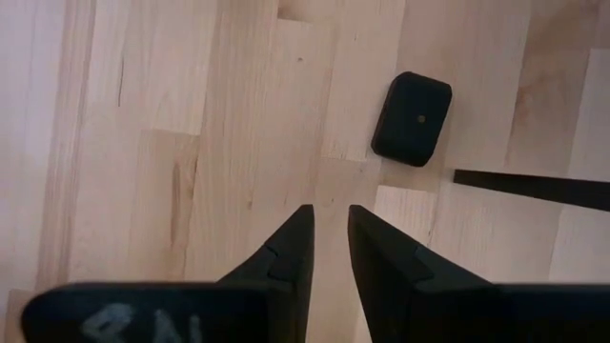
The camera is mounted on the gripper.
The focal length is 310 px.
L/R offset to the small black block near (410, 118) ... Right: 0.064 m.
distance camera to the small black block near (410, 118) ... 0.213 m.
